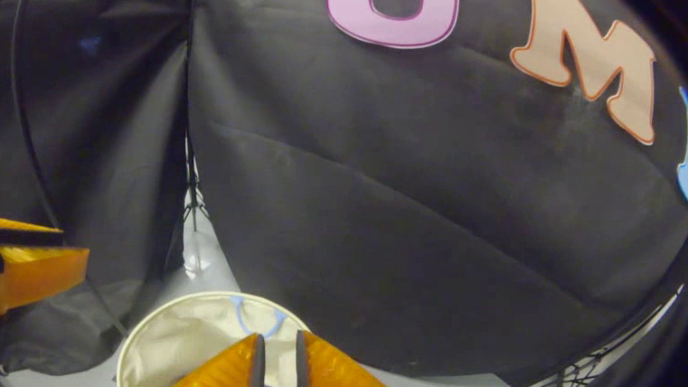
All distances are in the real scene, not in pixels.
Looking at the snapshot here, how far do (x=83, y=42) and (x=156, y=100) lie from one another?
285 mm

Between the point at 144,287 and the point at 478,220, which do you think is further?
the point at 144,287

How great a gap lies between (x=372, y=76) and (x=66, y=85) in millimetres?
678

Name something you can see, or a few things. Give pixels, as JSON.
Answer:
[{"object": "hamper", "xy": [170, 339]}]

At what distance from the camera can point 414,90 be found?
0.484 meters

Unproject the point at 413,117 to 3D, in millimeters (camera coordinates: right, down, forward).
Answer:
(131, -155, 502)

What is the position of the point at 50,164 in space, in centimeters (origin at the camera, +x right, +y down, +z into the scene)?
(-67.2, -10.7, 40.8)

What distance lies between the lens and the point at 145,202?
67.1 centimetres

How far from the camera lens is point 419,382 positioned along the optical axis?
804mm

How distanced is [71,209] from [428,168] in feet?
2.793

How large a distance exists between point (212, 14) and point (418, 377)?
1.400 metres

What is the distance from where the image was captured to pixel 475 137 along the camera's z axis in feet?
1.523

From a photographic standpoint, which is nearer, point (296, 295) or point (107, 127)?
point (107, 127)

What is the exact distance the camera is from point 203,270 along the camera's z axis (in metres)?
0.988

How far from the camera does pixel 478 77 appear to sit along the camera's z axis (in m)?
0.422

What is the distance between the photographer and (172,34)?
553 millimetres

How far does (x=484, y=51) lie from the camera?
1.294ft

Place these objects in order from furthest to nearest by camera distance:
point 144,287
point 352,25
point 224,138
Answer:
point 144,287 → point 224,138 → point 352,25
